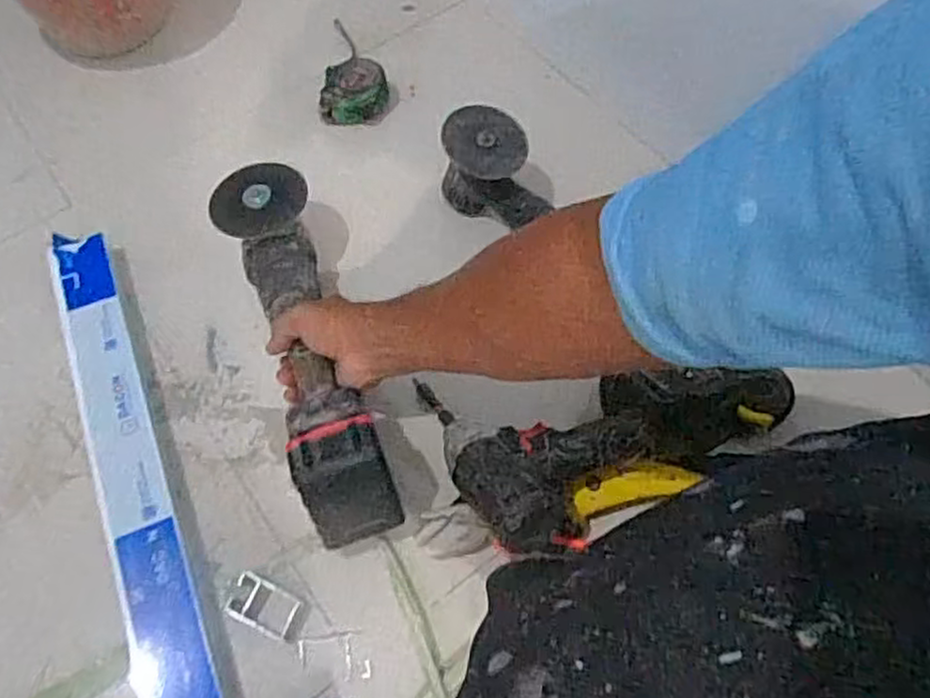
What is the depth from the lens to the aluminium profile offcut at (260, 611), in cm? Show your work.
Opposite edges: (229, 590), (303, 625)
True size across the line of sight ≈ 7.0 cm
Apparent size = √((303 - 229)² + (625 - 590)²) = 82 px
Focal length ≈ 720 px
Depth = focal length × true size / apparent size = 720 × 7.0 / 82 = 61.5 cm
